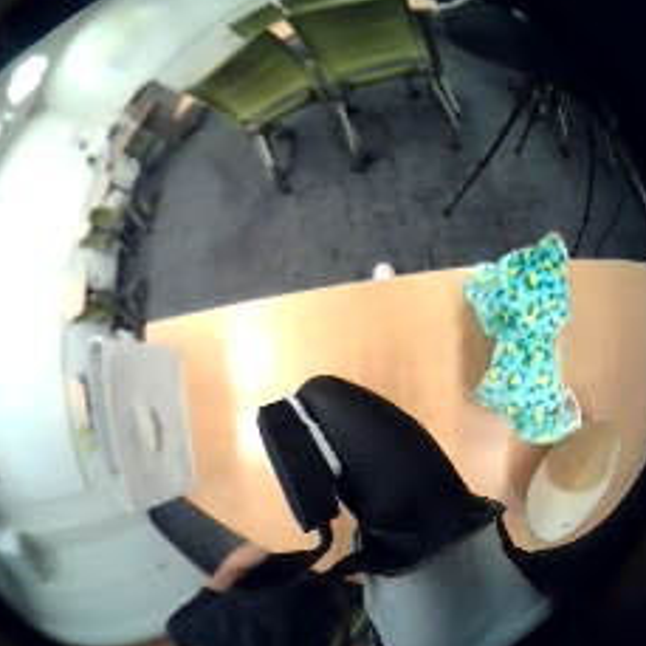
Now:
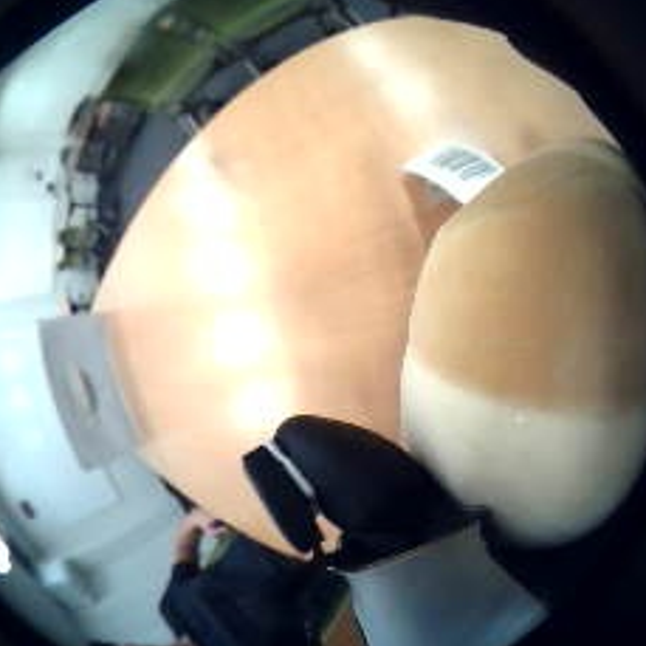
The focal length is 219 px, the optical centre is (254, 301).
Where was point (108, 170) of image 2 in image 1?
[152, 161]
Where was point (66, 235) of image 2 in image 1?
[97, 214]
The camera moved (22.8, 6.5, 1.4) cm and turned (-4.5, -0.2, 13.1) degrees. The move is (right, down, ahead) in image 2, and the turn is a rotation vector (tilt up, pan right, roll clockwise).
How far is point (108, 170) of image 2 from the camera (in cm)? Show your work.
In image 1: (152, 161)
Lens distortion: too large to triangulate
Estimated depth ≈ 265.3 cm
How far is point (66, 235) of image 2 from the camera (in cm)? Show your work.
In image 1: (97, 214)
Lens distortion: too large to triangulate
Estimated depth ≈ 199.4 cm
